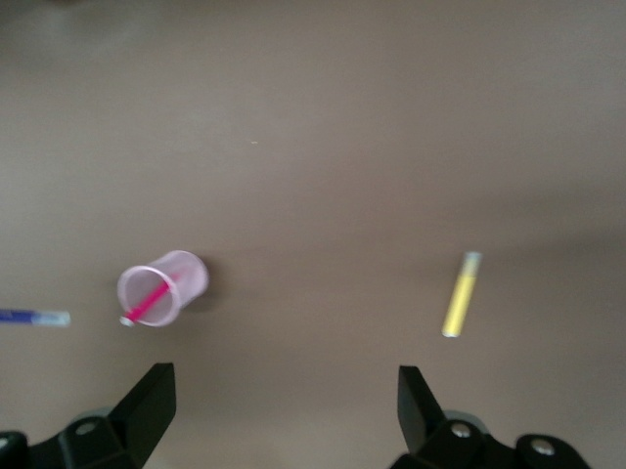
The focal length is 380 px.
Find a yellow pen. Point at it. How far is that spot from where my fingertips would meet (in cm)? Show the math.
Where the fingertips would meet: at (290, 373), depth ≈ 16.4 cm
Yellow pen: at (460, 296), depth ≈ 55.3 cm
Ahead = object depth - fingertip depth = 55.3 - 16.4 = 38.9 cm
Right of the fingertips ≈ 22.3 cm
Down from the fingertips ≈ 2.9 cm
Distance = √(ahead² + right² + down²) = √(38.9² + 22.3² + 2.9²) = 44.9 cm
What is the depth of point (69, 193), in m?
0.631
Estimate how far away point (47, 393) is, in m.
0.744
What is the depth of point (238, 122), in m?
0.556
